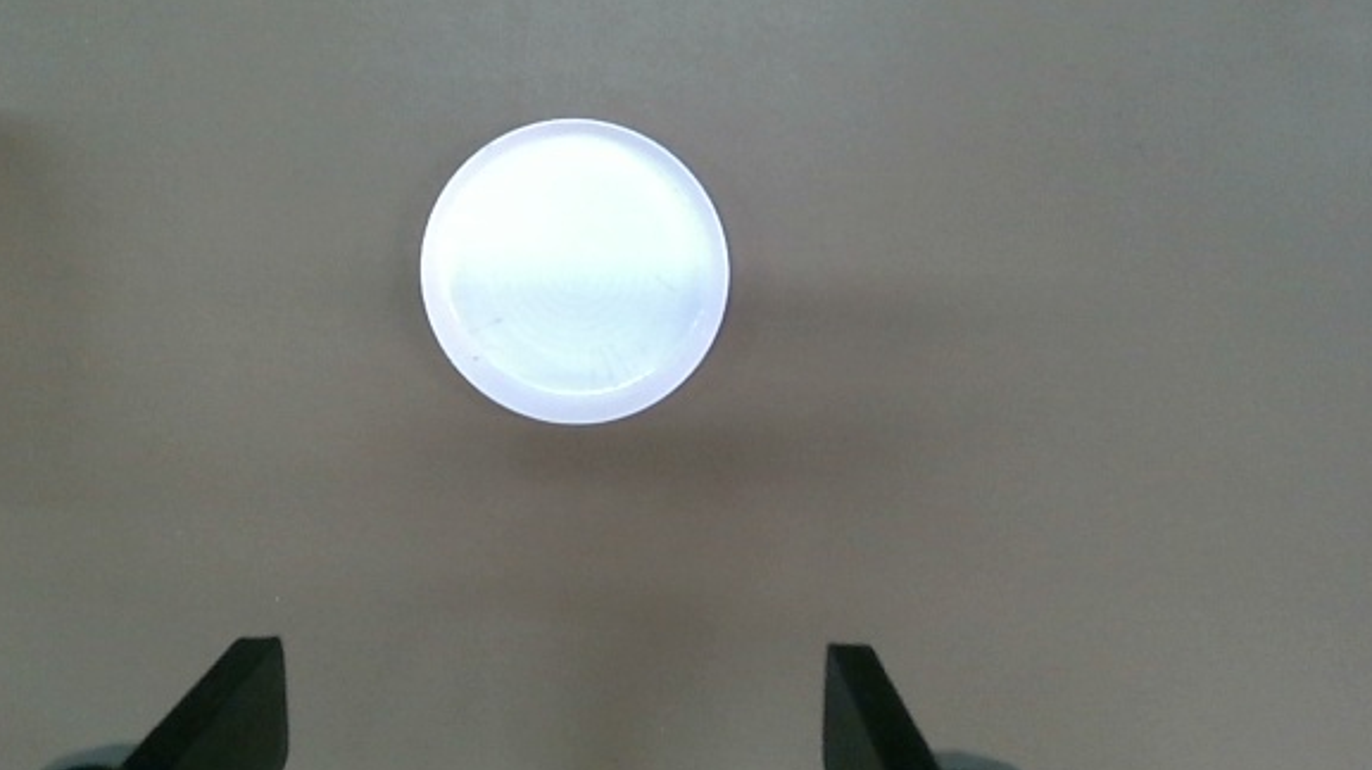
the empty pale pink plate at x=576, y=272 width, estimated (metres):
0.184
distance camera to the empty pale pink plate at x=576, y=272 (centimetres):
56.8
